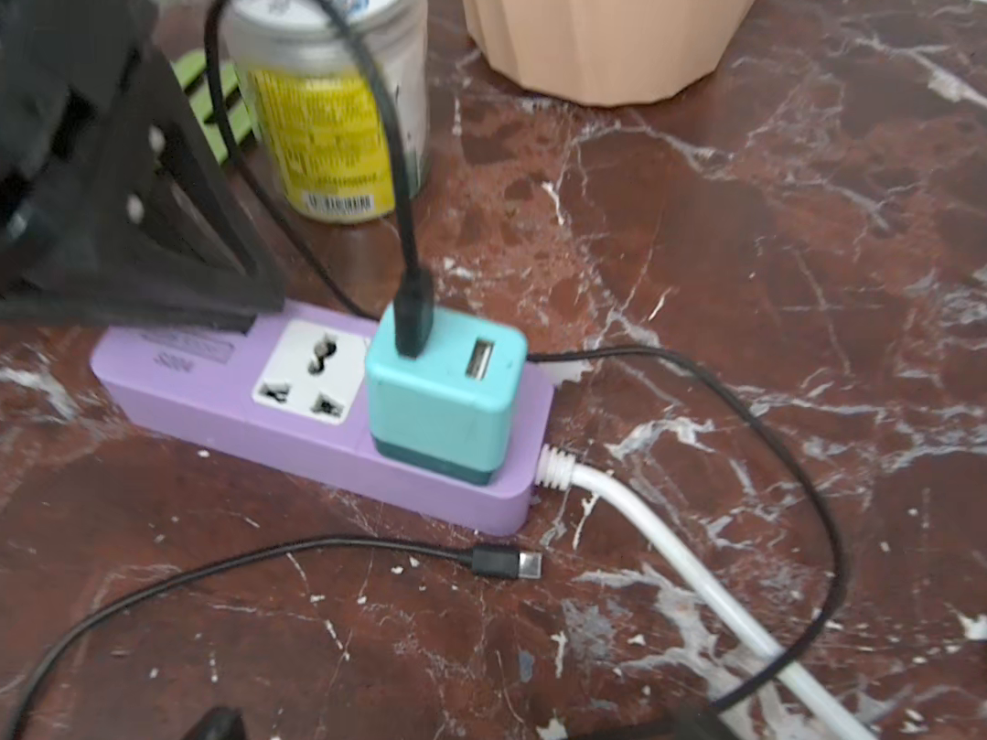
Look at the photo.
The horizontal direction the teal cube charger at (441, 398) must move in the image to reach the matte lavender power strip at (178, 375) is left.
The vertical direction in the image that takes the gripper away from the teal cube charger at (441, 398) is down.
